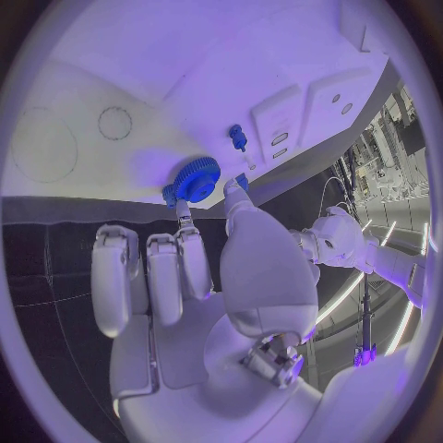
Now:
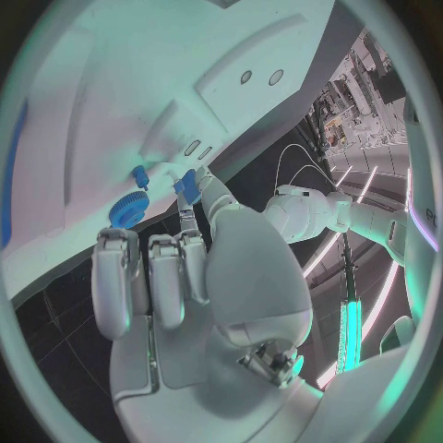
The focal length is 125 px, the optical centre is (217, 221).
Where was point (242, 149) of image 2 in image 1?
[291, 171]
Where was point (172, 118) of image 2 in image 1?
[291, 97]
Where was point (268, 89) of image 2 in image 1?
[339, 116]
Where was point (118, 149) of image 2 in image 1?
[246, 88]
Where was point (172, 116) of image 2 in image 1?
[292, 95]
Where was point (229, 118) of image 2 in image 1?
[310, 128]
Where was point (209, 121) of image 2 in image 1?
[300, 122]
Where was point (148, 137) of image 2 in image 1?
[267, 100]
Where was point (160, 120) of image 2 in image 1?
[283, 92]
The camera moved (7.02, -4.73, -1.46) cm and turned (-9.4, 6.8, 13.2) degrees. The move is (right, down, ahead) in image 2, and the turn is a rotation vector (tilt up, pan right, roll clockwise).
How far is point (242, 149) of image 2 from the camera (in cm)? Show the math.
Match in image 1: (291, 171)
Lens distortion: too large to triangulate
Estimated depth ~ 31.3 cm
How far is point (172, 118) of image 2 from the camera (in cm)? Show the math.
Match in image 1: (291, 97)
Lens distortion: too large to triangulate
Estimated depth ~ 8.2 cm
